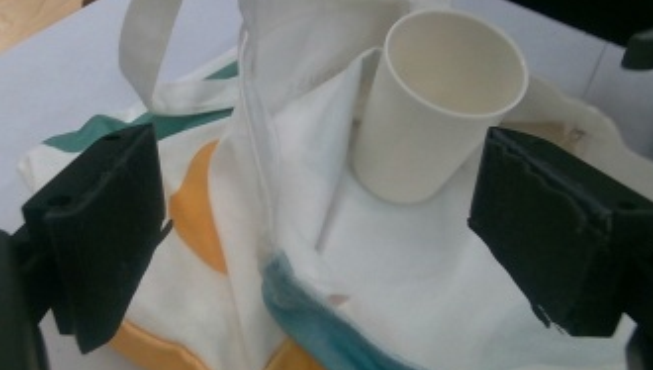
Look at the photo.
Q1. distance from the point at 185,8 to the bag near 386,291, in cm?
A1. 29.5 centimeters

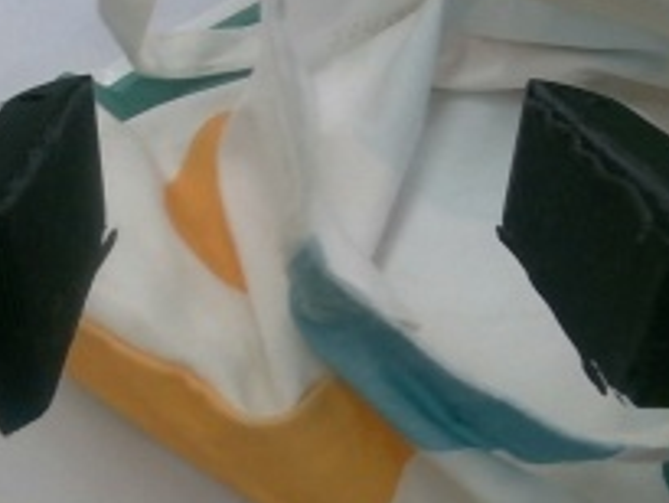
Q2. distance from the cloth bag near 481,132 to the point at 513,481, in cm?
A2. 17.8 centimeters

